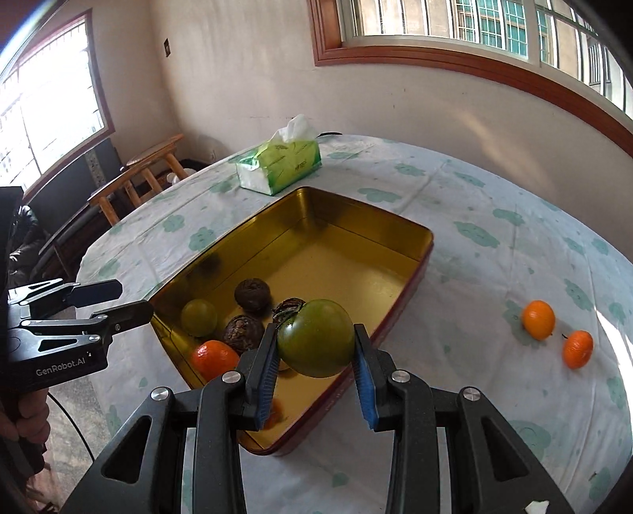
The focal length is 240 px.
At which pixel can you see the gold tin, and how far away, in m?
[368, 222], 0.263 m

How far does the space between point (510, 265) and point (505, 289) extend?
47 millimetres

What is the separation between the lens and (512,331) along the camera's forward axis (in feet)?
0.574

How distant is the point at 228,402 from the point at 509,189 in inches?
21.22

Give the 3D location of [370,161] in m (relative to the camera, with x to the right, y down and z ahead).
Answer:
(0.111, -0.216, 0.446)

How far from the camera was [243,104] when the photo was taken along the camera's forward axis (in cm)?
112.7

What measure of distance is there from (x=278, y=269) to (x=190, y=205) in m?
0.271

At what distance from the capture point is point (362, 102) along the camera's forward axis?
697 mm

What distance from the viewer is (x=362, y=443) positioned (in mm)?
140

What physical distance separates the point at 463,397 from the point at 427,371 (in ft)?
0.410

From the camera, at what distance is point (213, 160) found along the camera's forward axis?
1.821 m

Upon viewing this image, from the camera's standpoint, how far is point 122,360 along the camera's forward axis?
19.8 cm

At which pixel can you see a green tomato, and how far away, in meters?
(317, 337), 0.095 meters

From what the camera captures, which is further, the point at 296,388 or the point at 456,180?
the point at 456,180

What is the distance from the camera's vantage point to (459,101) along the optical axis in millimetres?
473

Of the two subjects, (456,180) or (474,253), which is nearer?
(474,253)

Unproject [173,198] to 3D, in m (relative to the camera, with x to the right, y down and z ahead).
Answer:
(-0.305, -0.151, 0.445)

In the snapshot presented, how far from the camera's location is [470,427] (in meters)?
0.048

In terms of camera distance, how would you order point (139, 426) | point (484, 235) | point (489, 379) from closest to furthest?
point (139, 426)
point (489, 379)
point (484, 235)
